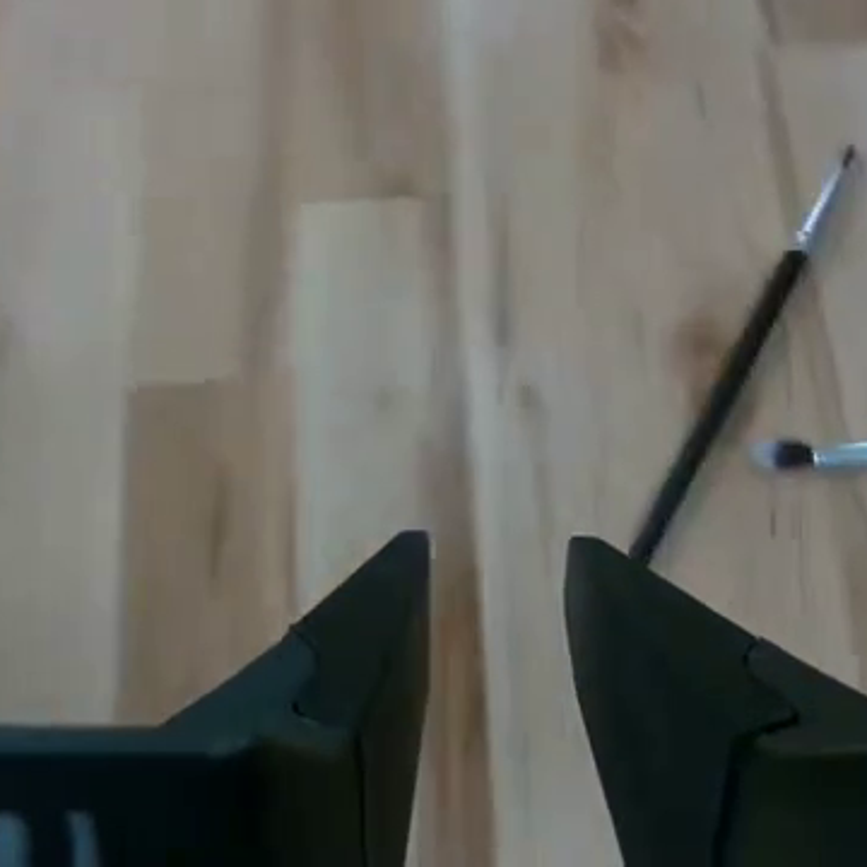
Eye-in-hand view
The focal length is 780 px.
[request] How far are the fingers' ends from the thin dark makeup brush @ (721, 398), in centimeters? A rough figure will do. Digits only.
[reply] 11
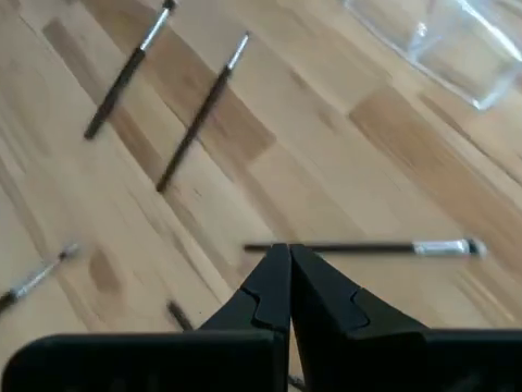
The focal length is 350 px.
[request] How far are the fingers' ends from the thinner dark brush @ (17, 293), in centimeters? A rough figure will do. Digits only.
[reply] 23
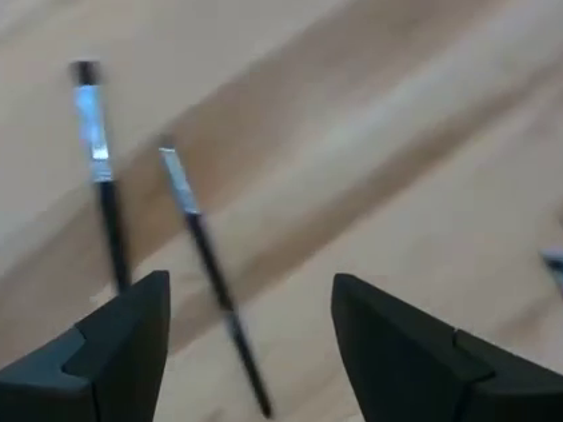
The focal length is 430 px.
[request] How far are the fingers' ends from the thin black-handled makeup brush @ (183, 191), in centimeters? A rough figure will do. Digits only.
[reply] 9
